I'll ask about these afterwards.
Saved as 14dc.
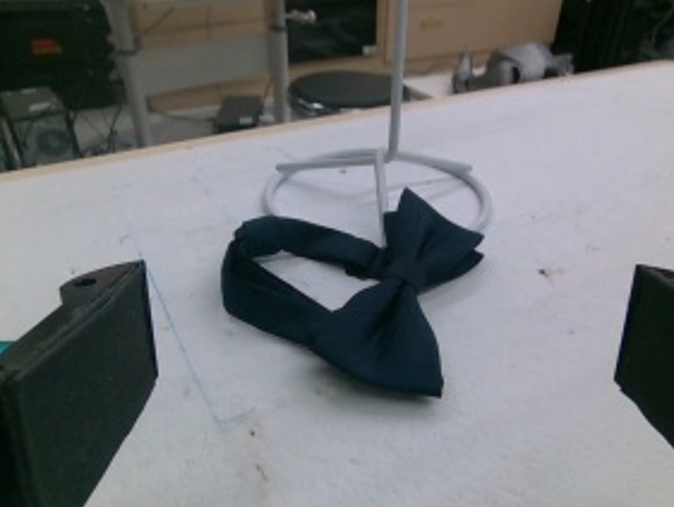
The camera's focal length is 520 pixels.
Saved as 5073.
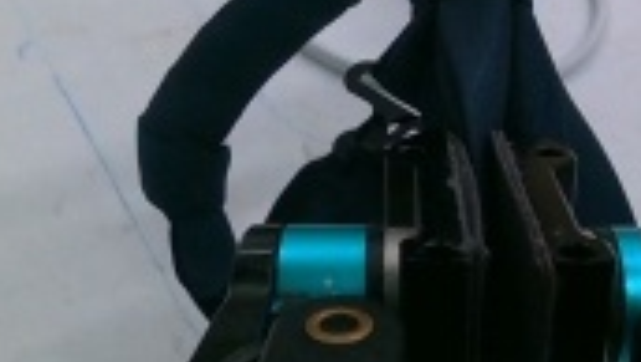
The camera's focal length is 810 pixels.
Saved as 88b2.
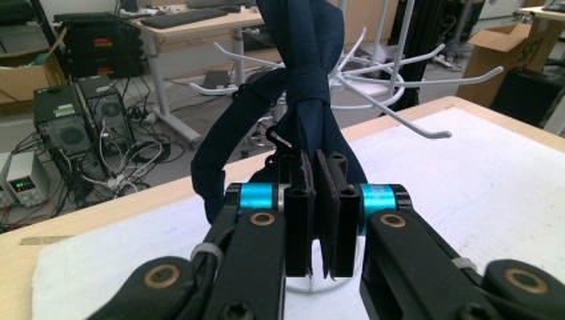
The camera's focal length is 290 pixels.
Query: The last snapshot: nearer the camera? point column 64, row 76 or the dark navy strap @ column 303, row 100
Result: dark navy strap @ column 303, row 100
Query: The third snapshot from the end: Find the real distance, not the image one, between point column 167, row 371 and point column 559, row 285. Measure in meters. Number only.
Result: 0.183
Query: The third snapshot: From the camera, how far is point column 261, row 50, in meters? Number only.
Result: 2.788
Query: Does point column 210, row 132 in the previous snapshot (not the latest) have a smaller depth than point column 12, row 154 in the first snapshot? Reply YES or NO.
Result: YES.
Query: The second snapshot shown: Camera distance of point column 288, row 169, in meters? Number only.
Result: 0.243
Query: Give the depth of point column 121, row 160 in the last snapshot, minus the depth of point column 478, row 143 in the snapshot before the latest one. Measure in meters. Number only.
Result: 1.397
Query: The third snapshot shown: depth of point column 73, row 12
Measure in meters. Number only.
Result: 2.276
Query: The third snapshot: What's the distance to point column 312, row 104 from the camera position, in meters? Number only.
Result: 0.123
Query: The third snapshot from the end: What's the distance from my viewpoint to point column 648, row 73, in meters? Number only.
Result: 0.598
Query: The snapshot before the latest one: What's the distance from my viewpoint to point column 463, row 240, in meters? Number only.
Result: 0.081
